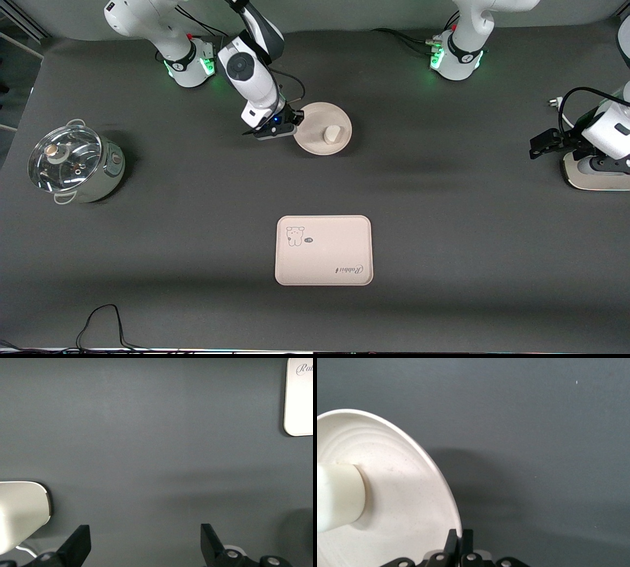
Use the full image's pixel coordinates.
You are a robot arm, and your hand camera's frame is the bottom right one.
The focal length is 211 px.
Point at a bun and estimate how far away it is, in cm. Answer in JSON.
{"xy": [333, 497], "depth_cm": 16.5}
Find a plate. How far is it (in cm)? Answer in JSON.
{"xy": [403, 518], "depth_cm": 18.4}
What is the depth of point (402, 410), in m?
0.270
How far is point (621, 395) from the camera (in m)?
0.214
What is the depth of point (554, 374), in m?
0.223
